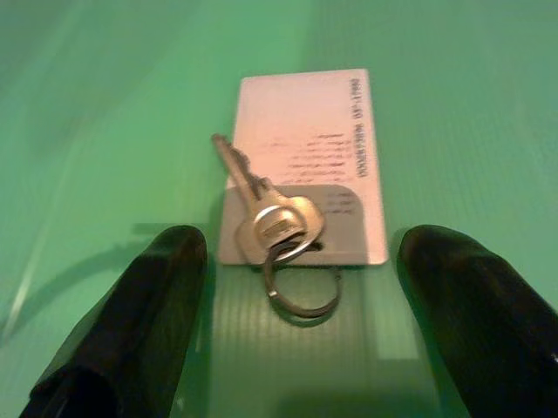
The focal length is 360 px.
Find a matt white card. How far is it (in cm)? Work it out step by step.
Position in the image: (305, 130)
Opposite edges: (260, 176), (378, 163)
Size in the image = √((378 − 260)² + (176 − 163)²) = 119 px
Real size ≈ 3.8 cm
Distance from the camera = focal length × real size ÷ size in the image = 360 × 3.8 ÷ 119 = 11.5 cm
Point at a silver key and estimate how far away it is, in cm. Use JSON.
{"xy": [277, 218], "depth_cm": 10.4}
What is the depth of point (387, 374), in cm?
9.3
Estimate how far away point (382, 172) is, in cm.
11.5
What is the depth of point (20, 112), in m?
0.15
